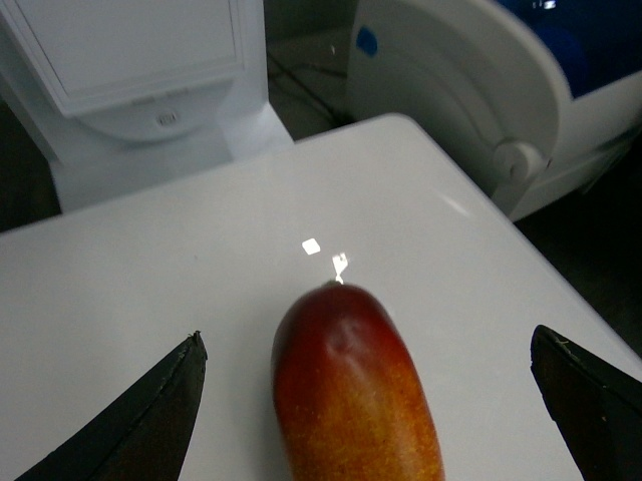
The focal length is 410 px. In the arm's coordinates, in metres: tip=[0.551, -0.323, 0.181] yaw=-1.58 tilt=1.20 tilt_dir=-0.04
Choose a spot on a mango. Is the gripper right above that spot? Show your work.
Mango: pixel (351, 402)
Going straight down, the gripper lands at: (347, 406)
Gap right in the image ≈ 0.002 m
Gap up in the image ≈ 0.002 m
Image right, in the arm's axes = (cos(yaw), sin(yaw)) = (cos(-1.58), sin(-1.58)) = (-0.009, -1.000)
Image up, in the arm's axes = (-sin(yaw), cos(yaw)) = (1.000, -0.009)
Move = gap right * image right + gap up * image up = 0.002 * (-0.009, -1.000) + 0.002 * (1.000, -0.009) = (0.002, -0.002) m
Goal = tip + move = (0.551, -0.323) + (0.002, -0.002) = (0.553, -0.325) m
Length of the move = sqrt(0.002^2 + (-0.002)^2) = 0.003 m
Lined up (within 0.02 m)? 0.003 < 0.02, so yes
